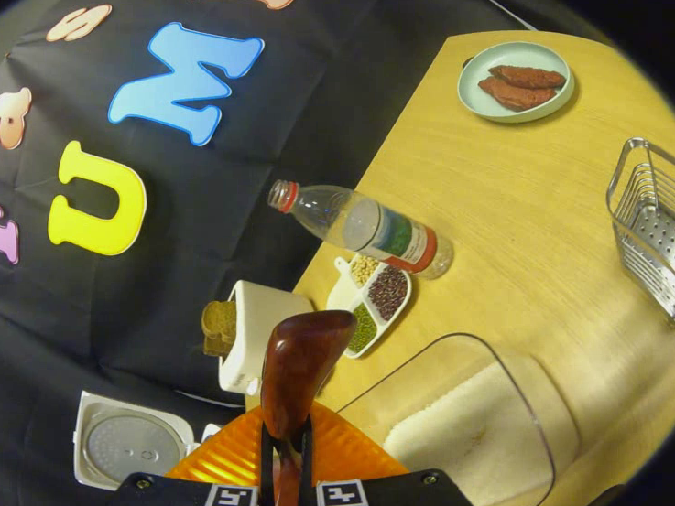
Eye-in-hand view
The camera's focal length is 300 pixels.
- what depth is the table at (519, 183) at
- 29.0cm
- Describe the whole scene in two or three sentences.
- A gripper with orange fingers holds a glossy reddish-brown wooden utensil over a light wooden table. On the table are a plastic bottle, a divided dish of beans, a white toaster with bread, a clear container, a metal wire basket and a plate of reddish-brown food. Black fabric behind the table is decorated with colourful cut-out letters.
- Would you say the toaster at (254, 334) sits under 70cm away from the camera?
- yes
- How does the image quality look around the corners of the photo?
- Dark, with vignetting in some corners
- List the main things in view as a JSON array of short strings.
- ["wooden table", "plastic bottle", "divided dish of beans", "white toaster with bread", "plate of reddish-brown food", "metal wire basket", "clear container", "reddish-brown wooden utensil", "orange gripper fingers", "colourful letters", "black fabric", "white appliance with open lid"]
